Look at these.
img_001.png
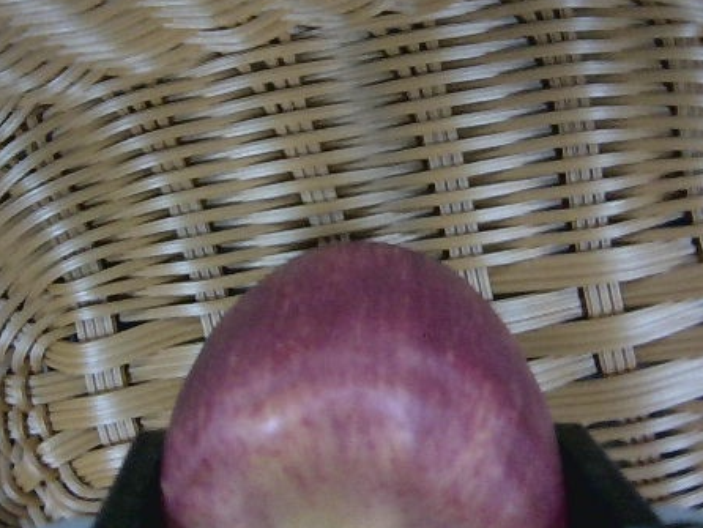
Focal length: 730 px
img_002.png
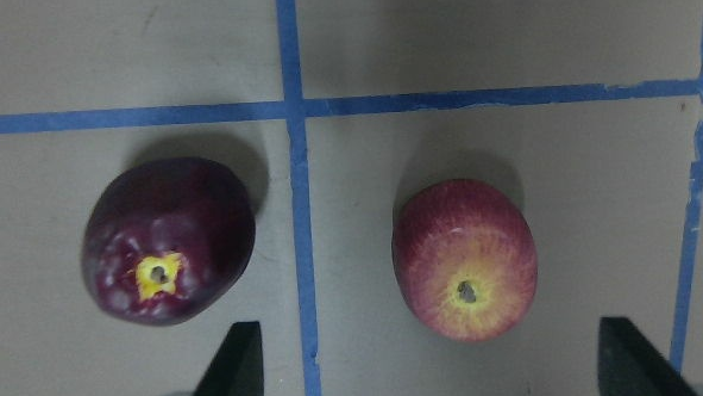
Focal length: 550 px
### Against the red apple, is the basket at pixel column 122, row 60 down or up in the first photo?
up

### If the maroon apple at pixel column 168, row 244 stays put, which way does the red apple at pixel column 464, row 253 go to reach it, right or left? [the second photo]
left

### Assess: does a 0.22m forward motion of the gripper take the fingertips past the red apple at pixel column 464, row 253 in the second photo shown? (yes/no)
yes

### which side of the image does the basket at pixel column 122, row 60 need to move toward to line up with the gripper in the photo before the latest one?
right

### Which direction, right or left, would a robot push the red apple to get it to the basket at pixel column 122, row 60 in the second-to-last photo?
left

